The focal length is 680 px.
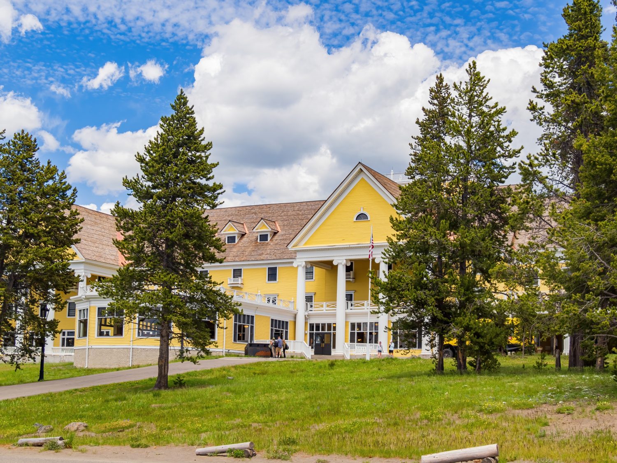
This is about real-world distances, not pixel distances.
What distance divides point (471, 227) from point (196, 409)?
13973mm

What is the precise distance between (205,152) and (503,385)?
660 inches

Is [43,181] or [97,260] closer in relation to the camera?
[43,181]

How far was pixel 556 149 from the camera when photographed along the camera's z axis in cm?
2980

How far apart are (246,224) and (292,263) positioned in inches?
351

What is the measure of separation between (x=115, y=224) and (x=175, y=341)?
17.8 meters

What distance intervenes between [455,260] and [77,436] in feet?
56.2

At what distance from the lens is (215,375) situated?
33.5 m

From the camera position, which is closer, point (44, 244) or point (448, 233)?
point (448, 233)

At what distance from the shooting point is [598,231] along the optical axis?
21.0 meters

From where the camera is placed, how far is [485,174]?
29641 millimetres

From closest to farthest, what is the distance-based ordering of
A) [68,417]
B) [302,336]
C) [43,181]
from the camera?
[68,417] → [43,181] → [302,336]

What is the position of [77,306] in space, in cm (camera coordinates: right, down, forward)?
(-1650, 539, 4878)

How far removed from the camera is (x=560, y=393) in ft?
67.6

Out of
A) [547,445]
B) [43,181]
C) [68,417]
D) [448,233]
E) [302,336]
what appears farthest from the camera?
[302,336]

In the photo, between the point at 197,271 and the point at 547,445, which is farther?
the point at 197,271

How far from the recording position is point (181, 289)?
30250 mm

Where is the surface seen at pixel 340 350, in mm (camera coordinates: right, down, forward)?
(2460, 9056, 51938)

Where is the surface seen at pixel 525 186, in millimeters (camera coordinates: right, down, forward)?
(9087, -1874, 28500)

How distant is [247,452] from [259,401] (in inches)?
345

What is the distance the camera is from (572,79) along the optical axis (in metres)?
30.1

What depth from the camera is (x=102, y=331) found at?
1817 inches

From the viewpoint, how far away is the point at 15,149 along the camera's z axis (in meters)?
36.3
